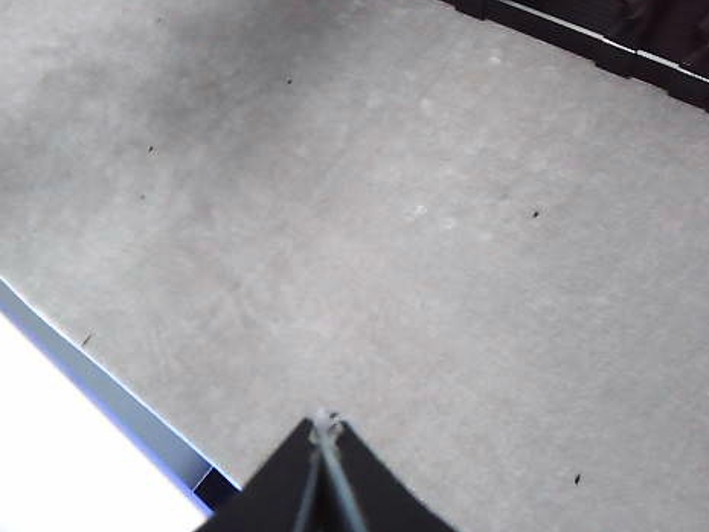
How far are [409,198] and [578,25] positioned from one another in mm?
158

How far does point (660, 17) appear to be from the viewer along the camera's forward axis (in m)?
0.465

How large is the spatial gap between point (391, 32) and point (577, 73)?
14.0 centimetres

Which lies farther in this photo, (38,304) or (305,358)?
(38,304)

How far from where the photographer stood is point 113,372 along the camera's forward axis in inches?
19.09

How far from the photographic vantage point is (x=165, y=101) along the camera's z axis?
0.561 meters

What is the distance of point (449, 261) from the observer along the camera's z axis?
1.496ft

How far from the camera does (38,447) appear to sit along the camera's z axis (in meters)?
0.475

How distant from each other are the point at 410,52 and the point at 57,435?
37.7 cm

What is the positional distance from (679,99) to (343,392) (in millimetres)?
286

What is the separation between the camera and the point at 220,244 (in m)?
0.502

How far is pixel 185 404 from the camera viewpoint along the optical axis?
0.464 meters

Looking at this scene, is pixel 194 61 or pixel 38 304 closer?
pixel 38 304

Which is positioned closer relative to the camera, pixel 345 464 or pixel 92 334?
pixel 345 464

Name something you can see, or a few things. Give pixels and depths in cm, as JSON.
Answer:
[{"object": "rack", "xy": [622, 5], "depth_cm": 47.9}]

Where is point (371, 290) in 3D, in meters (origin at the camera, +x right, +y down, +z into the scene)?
(0.011, 0.016, 0.462)

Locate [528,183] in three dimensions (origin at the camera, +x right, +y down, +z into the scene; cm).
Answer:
(11.4, -5.4, 46.1)

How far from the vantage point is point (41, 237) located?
1.784 ft
